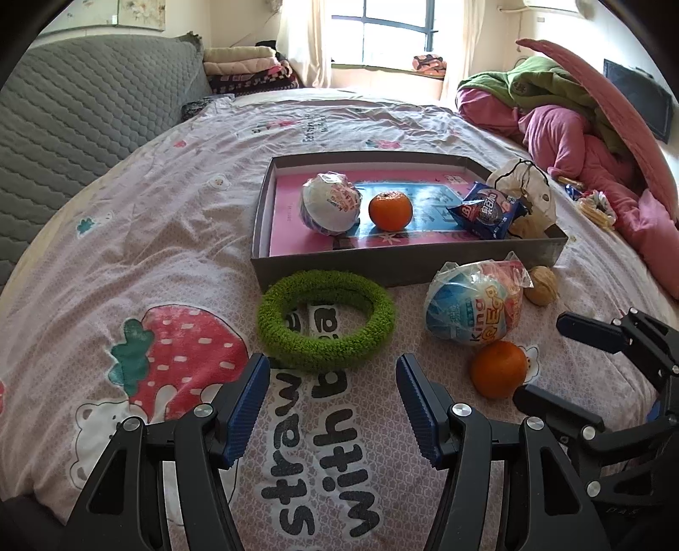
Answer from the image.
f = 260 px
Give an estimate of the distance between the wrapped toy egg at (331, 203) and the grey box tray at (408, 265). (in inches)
Looks like 2.9 inches.

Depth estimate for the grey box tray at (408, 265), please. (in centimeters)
It's about 18.0 centimeters away.

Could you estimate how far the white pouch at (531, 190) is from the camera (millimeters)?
It's roughly 203 millimeters from the lens.

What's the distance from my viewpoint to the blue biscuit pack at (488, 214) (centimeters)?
Roughly 20.7 centimeters.

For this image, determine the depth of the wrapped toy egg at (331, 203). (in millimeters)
Maybe 189 millimeters.

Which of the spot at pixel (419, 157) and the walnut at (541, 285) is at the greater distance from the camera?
The spot at pixel (419, 157), it's more distant.

